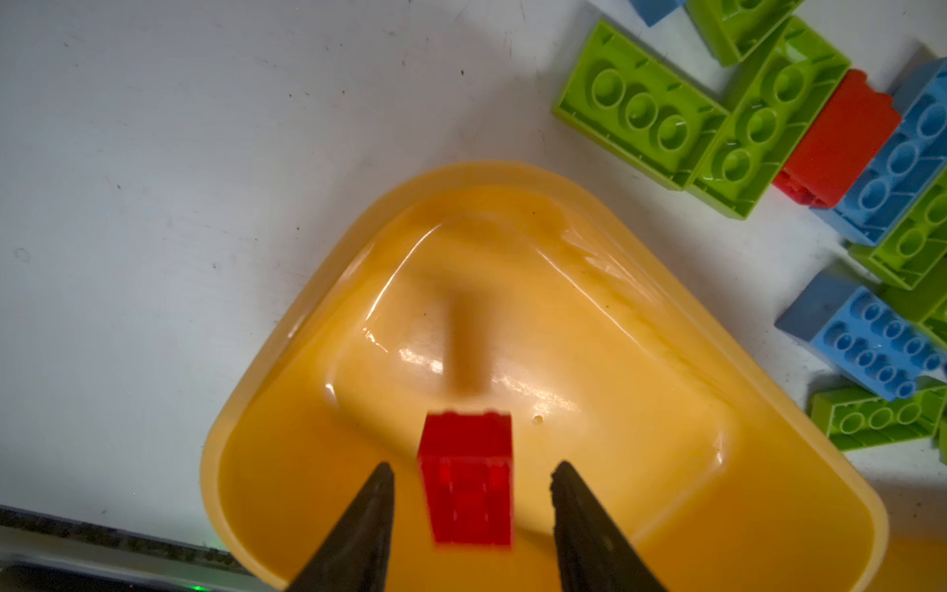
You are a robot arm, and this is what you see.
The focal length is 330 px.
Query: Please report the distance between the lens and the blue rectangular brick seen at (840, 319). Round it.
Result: ~6 in.
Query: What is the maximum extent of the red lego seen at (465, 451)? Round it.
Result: ~2 in.
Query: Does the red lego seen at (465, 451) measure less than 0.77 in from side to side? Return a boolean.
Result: False
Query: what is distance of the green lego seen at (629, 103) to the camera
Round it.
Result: ~5 in.
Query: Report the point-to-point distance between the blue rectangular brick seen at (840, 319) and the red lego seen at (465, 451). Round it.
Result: ~7 in.
